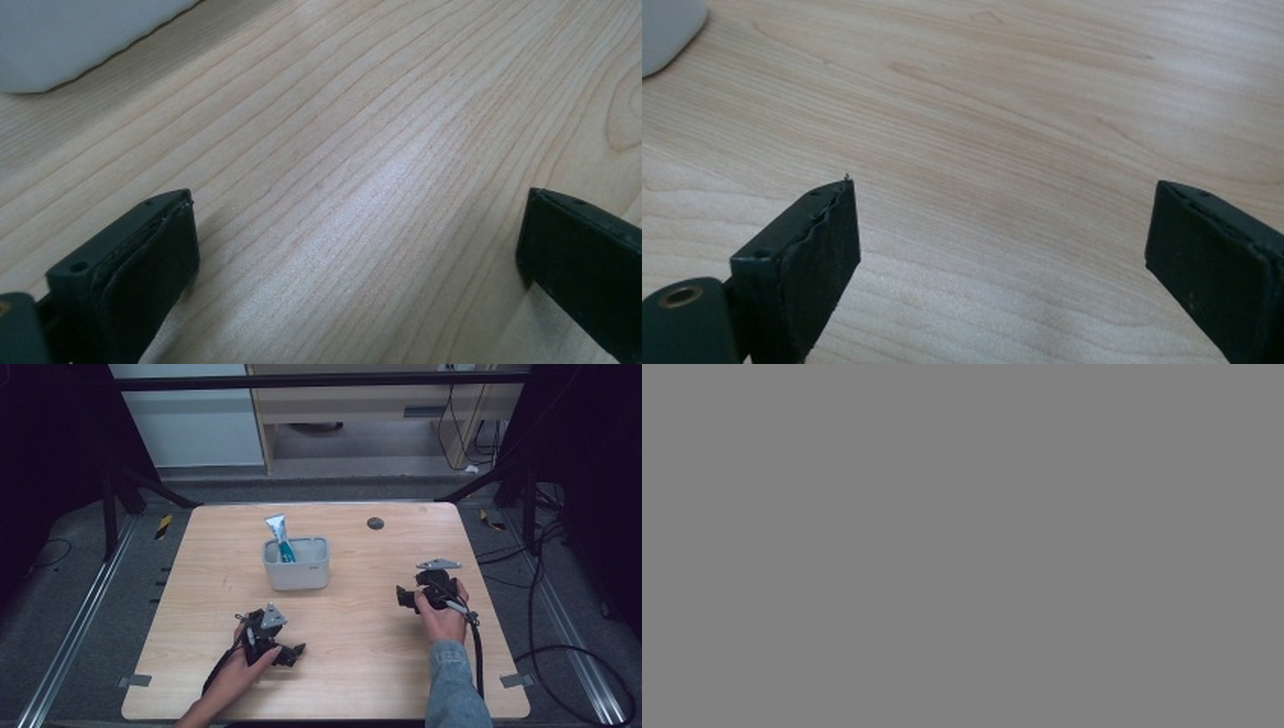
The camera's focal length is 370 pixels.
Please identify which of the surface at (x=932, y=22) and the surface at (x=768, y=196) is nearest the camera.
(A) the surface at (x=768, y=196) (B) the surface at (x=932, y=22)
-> (A)
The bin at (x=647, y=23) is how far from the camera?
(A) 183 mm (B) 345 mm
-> (A)
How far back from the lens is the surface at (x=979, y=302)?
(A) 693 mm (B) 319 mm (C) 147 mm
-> (C)
